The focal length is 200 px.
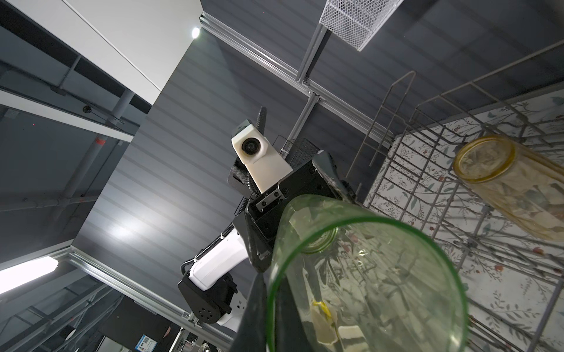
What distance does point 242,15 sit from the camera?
0.707 m

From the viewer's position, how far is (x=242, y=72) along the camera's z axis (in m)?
0.839

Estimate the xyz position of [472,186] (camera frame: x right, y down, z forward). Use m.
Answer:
(0.251, 0.018, 0.246)

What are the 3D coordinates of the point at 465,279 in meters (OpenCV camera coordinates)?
(0.350, 0.184, 0.356)

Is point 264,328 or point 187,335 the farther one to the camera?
point 187,335

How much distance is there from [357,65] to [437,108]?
0.280 m

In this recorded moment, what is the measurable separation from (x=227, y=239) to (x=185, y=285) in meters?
0.141

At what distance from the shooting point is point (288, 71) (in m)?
0.828

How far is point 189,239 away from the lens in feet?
2.627

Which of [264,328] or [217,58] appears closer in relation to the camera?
[264,328]

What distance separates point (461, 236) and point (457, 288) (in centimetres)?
44.6

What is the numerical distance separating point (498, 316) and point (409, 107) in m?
0.572

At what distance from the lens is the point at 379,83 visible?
2.134ft

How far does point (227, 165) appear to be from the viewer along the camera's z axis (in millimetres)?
822

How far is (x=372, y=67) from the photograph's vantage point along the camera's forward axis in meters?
0.613

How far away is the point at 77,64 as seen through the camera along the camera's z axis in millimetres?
1949

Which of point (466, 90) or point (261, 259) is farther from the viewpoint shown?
point (466, 90)

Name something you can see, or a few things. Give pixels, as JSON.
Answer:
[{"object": "amber glass", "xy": [503, 189]}]
